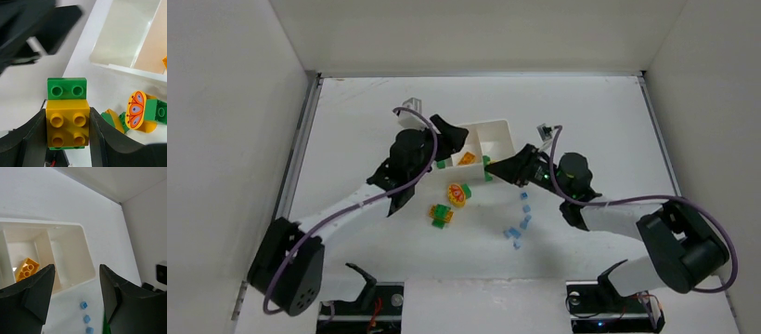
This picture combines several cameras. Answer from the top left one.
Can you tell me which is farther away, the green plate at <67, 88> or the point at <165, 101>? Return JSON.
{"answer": "point at <165, 101>"}
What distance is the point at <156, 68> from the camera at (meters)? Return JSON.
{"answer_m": 0.277}
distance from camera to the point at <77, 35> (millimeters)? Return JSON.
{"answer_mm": 757}
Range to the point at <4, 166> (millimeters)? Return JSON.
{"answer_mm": 54}
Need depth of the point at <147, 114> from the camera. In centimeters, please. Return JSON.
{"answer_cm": 25.7}
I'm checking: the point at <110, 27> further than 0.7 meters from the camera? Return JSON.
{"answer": false}
